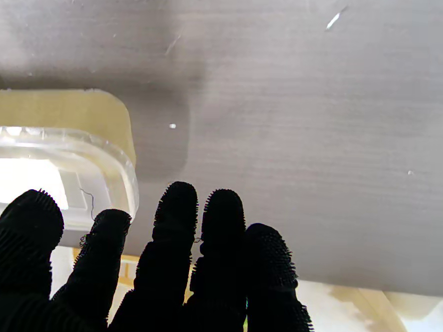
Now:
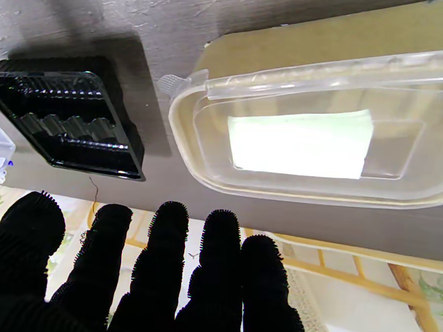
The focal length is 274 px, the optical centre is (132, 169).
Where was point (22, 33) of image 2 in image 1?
out of view
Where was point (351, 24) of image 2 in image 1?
[40, 96]
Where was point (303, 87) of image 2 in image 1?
out of view
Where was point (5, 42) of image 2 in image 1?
out of view
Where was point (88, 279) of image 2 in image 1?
on the gripper
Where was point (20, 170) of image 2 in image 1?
out of view
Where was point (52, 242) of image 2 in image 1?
on the gripper
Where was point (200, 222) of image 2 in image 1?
hidden
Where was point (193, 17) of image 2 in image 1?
out of view
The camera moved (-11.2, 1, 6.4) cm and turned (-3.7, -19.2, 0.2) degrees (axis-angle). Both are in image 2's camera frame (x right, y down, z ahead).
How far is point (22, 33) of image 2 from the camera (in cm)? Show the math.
Match in image 1: out of view, so can't triangulate
Estimated depth ≈ 24.2 cm
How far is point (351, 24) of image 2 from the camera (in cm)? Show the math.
Match in image 1: (40, 96)
Lens distortion: small
With the camera's turn undone = (40, 96) rotated by (3.7, 19.2, -0.2) degrees = (134, 81)
Parallax in x = 134 - 351 = -217 px
Pixels from centre = 134 - 132 = 2 px
Depth = (focal length · move right - pixels from centre · move ahead) / parallax = (274 · (-11.2) - 2 · 6.4) / (-217) = (-3068.8 - 12.8) / (-217) = -3081.6 / (-217) = 14.2 cm
